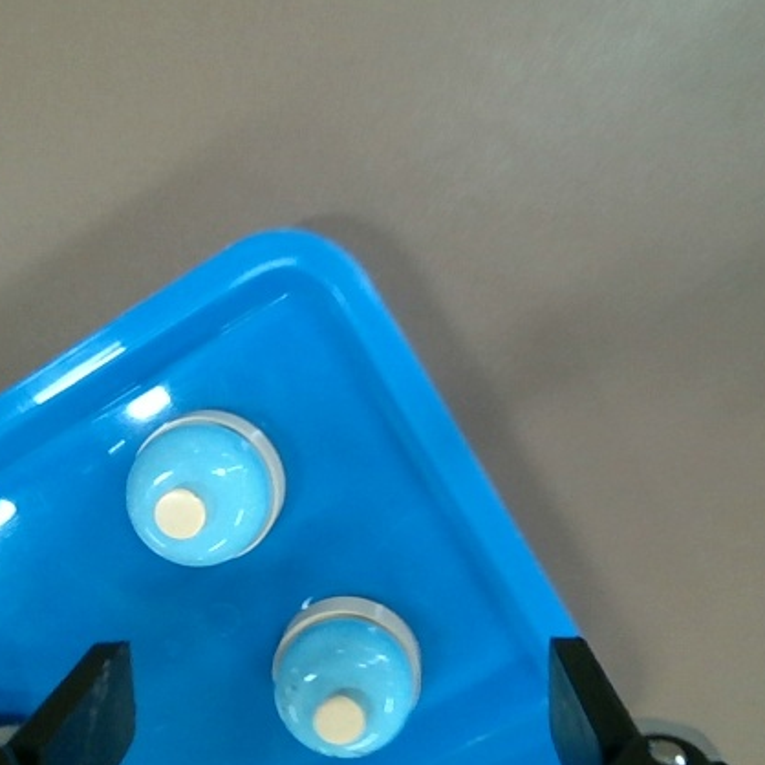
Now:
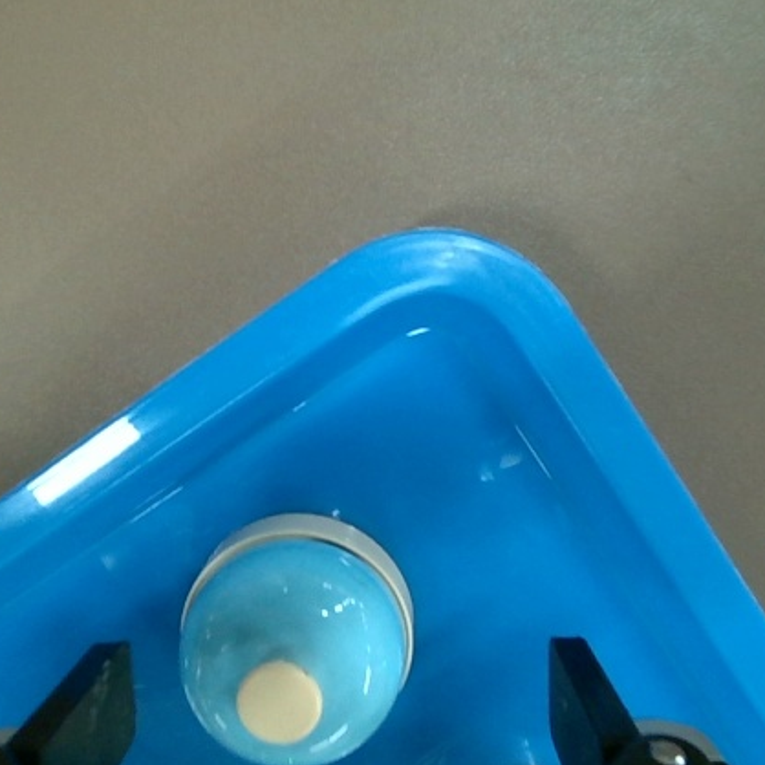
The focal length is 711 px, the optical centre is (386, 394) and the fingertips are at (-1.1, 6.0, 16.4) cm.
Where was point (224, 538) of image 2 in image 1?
[164, 421]
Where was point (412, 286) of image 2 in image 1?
[274, 263]
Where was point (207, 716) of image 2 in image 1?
[138, 523]
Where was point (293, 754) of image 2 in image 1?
[186, 549]
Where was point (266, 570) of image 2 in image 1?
[186, 439]
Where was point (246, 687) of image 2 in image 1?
[161, 502]
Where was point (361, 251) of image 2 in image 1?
[245, 241]
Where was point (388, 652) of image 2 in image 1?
[258, 501]
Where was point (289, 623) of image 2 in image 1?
[194, 471]
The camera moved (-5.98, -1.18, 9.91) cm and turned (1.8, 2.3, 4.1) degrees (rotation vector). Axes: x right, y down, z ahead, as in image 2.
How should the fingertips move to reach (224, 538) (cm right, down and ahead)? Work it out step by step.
Match in image 1: (164, 421)
Lens distortion: small
Corrected for the turn = (164, 421) rotated by (-1.8, -2.3, -4.1) degrees = (135, 461)
Disparity in x = 135 − 224 = -89 px
Pixels from centre = 135 − 386 = -251 px
Depth = (focal length × move right − pixels from centre × move ahead) / disparity = (711 × (-5.98) − (-251) × 9.91) / (-89) = (-4251.78 − (-2487.41)) / (-89) = -1764.37 / (-89) = 19.8 cm
Right of the camera = (x − centre x) × depth / focal length = (224 − 386) × 19.8 / 711 = -4.5 cm
Down from the camera = (y − centre y) × depth / focal length = (538 − 394) × 19.8 / 711 = 4.0 cm
From the fingertips = (right, down, depth) − fingertips = (-4.5, 4.0, 19.8) − (-1.1, 6.0, 16.4) = (-3.4, -2.0, 3.4) cm
Is that point where the fingertips would close? no
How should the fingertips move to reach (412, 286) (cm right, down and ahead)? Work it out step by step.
Match in image 1: (274, 263)
Lens distortion: small
Corrected for the turn = (274, 263) rotated by (-1.8, -2.3, -4.1) degrees = (237, 294)
Disparity in x = 237 − 412 = -175 px
Pixels from centre = 237 − 386 = -149 px
Depth = (focal length × move right − pixels from centre × move ahead) / disparity = (711 × (-5.98) − (-149) × 9.91) / (-175) = (-4251.78 − (-1476.59)) / (-175) = -2775.19 / (-175) = 15.9 cm
Right of the camera = (x − centre x) × depth / focal length = (412 − 386) × 15.9 / 711 = 0.6 cm
Down from the camera = (y − centre y) × depth / focal length = (286 − 394) × 15.9 / 711 = -2.4 cm
From the fingertips = (right, down, depth) − fingertips = (0.6, -2.4, 15.9) − (-1.1, 6.0, 16.4) = (1.7, -8.4, -0.5) cm
Is that point where the fingertips would close? no
